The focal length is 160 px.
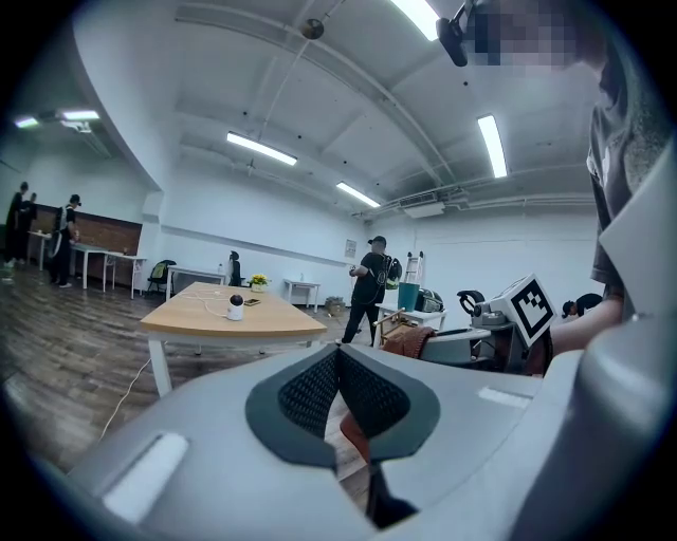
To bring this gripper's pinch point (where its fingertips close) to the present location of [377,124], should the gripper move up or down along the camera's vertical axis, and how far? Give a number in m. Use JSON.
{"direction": "up", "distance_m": 2.371}

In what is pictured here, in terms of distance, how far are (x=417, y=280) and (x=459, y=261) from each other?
1.07m

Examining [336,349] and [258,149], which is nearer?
[336,349]

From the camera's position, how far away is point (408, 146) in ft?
7.21

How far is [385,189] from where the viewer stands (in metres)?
3.88

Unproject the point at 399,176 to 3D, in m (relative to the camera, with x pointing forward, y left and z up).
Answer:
(3.262, -1.419, 2.080)

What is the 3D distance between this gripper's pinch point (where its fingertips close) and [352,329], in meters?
2.11

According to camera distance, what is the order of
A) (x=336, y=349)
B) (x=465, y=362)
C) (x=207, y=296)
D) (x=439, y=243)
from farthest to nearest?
(x=439, y=243) > (x=207, y=296) > (x=465, y=362) > (x=336, y=349)

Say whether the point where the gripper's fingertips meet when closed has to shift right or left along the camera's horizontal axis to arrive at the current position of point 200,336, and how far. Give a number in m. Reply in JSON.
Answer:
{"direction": "left", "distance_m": 0.523}

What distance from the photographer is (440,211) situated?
10.659 ft

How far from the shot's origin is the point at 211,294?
98.9 centimetres

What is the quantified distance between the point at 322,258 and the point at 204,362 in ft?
12.16

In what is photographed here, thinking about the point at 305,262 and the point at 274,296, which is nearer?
the point at 274,296

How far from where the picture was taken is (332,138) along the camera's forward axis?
2.49 meters

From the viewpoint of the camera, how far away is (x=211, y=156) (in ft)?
8.04

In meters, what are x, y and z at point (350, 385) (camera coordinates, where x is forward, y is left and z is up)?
(0.092, -0.009, -0.079)

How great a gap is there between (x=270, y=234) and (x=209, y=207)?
4.898 feet

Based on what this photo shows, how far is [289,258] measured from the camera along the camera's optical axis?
4001 millimetres

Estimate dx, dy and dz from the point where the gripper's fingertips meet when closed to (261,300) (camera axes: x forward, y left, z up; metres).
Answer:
(1.029, 0.587, -0.204)

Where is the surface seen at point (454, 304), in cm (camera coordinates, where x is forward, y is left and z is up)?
(296.3, -252.3, -82.3)

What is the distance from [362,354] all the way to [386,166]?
3799mm

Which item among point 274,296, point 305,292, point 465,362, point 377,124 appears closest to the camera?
point 465,362

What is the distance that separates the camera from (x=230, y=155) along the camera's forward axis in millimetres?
2551

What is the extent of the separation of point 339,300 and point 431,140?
4.40 meters

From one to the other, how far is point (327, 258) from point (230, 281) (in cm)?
261.5

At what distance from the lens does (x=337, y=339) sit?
243.8 centimetres

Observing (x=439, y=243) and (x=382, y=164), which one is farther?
(x=439, y=243)
